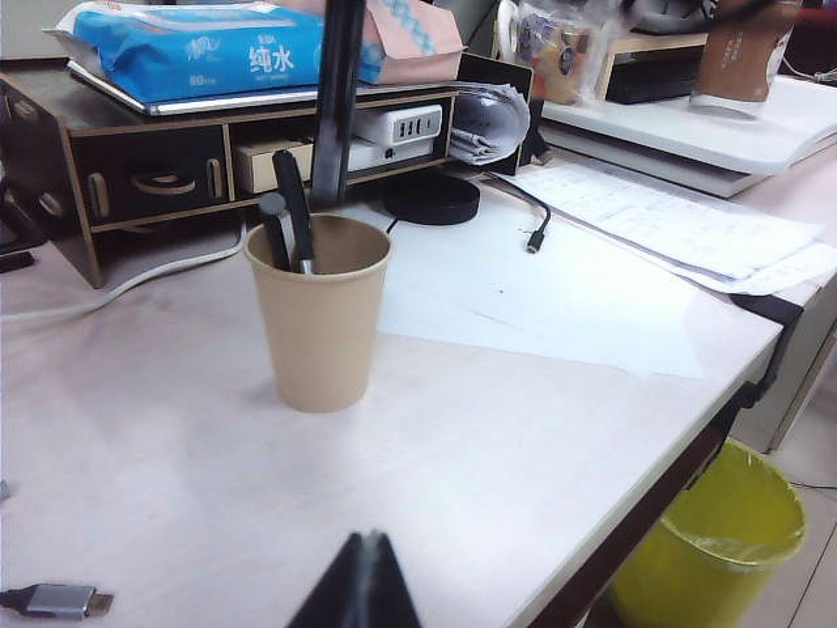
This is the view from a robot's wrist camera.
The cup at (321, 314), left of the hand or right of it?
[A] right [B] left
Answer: B
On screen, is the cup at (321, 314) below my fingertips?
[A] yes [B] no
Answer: B
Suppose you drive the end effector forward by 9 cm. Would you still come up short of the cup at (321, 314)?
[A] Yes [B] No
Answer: A
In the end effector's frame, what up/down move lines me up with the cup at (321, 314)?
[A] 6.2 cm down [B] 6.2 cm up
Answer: A
